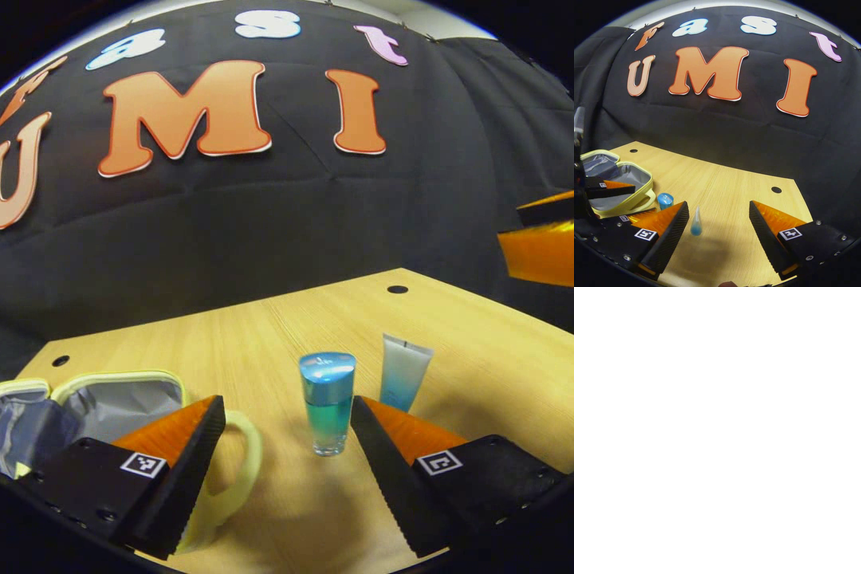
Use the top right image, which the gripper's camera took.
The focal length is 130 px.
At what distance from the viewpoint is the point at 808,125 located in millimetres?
461

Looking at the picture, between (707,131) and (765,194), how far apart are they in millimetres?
416

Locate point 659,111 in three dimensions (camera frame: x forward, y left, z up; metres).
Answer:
(0.632, 0.317, 0.199)

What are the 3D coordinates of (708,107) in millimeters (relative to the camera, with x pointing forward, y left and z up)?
(557, 40, 181)

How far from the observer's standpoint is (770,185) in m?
0.541

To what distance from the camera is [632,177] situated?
434mm

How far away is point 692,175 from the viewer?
0.553 meters

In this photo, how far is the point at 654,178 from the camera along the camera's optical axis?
481 millimetres

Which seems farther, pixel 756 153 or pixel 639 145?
pixel 639 145

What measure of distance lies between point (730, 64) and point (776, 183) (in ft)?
2.155

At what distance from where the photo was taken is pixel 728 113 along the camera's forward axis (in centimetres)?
54.4

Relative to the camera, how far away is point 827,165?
0.488 metres

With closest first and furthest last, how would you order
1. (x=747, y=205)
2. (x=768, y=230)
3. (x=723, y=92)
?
(x=768, y=230)
(x=747, y=205)
(x=723, y=92)

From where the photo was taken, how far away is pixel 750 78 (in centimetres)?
45.5

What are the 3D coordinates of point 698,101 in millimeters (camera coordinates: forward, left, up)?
(555, 86, 217)

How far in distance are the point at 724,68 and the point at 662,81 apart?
12.89 inches

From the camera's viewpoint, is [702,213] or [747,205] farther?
[747,205]

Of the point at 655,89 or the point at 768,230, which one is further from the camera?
the point at 655,89

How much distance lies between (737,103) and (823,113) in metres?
0.402

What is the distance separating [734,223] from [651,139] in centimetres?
69.2

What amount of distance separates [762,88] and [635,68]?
78.6cm

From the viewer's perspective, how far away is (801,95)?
420mm

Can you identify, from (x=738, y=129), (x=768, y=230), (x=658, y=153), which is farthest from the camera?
(x=658, y=153)
